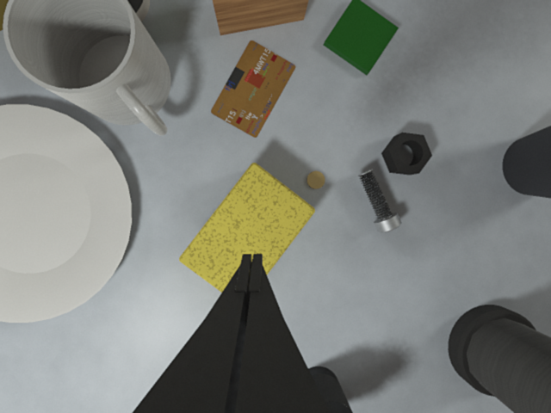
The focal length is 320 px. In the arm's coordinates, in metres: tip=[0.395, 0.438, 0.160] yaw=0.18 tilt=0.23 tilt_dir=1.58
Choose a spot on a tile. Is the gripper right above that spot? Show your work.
Tile: pixel (361, 36)
Where the gripper would land: (255, 241)
Error right in the picture ≈ 0.111 m
Error up in the picture ≈ 0.202 m
Picture right, in the arm's axes = (cos(yaw), sin(yaw)) = (cos(0.18), sin(0.18)) = (0.984, 0.179)
Picture up, in the arm's axes = (-sin(yaw), cos(yaw)) = (-0.179, 0.984)
Move = error right × picture right + error up × picture up = 0.111 × (0.984, 0.179) + 0.202 × (-0.179, 0.984) = (0.073, 0.219) m
Goal = tip + move = (0.395, 0.438) + (0.073, 0.219) = (0.468, 0.657) m
Distance to move = √(0.073² + 0.219²) = 0.231 m
Lined up (within 0.02 m)? 0.231 ≥ 0.02, so no
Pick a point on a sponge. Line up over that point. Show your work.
Sponge: pixel (247, 227)
Where the gripper would land: (255, 241)
Error right in the picture ≈ -0.007 m
Error up in the picture ≈ 0.013 m
Picture right, in the arm's axes = (cos(yaw), sin(yaw)) = (cos(0.18), sin(0.18)) = (0.984, 0.179)
Picture up, in the arm's axes = (-sin(yaw), cos(yaw)) = (-0.179, 0.984)
Move = error right × picture right + error up × picture up = -0.007 × (0.984, 0.179) + 0.013 × (-0.179, 0.984) = (-0.009, 0.012) m
Goal = tip + move = (0.395, 0.438) + (-0.009, 0.012) = (0.386, 0.450) m
Distance to move = √((-0.009)² + 0.012²) = 0.015 m
Lined up before moving (within 0.02 m)? 0.015 < 0.02, so yes
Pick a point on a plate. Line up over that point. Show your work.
Plate: pixel (56, 213)
Where the gripper would land: (255, 241)
Error right in the picture ≈ -0.195 m
Error up in the picture ≈ 0.028 m
Picture right, in the arm's axes = (cos(yaw), sin(yaw)) = (cos(0.18), sin(0.18)) = (0.984, 0.179)
Picture up, in the arm's axes = (-sin(yaw), cos(yaw)) = (-0.179, 0.984)
Move = error right × picture right + error up × picture up = -0.195 × (0.984, 0.179) + 0.028 × (-0.179, 0.984) = (-0.197, -0.007) m
Goal = tip + move = (0.395, 0.438) + (-0.197, -0.007) = (0.198, 0.431) m
Distance to move = √((-0.197)² + (-0.007)²) = 0.197 m
Lined up before moving (within 0.02 m)? 0.197 ≥ 0.02, so no
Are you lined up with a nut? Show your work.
Nut: pixel (416, 148)
Where the gripper would land: (255, 241)
Error right in the picture ≈ 0.166 m
Error up in the picture ≈ 0.089 m
Picture right, in the arm's axes = (cos(yaw), sin(yaw)) = (cos(0.18), sin(0.18)) = (0.984, 0.179)
Picture up, in the arm's axes = (-sin(yaw), cos(yaw)) = (-0.179, 0.984)
Move = error right × picture right + error up × picture up = 0.166 × (0.984, 0.179) + 0.089 × (-0.179, 0.984) = (0.147, 0.117) m
Goal = tip + move = (0.395, 0.438) + (0.147, 0.117) = (0.542, 0.555) m
Distance to move = √(0.147² + 0.117²) = 0.188 m
Lined up (within 0.02 m)? 0.188 ≥ 0.02, so no
